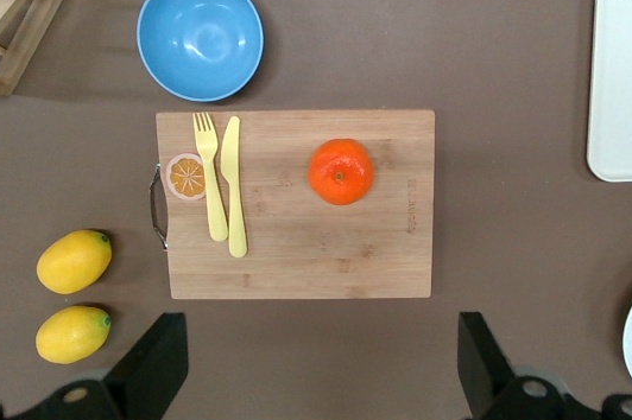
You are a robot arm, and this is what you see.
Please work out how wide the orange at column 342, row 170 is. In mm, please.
The orange at column 342, row 170: about 71 mm.
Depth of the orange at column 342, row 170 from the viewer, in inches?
Depth: 19.3 in.
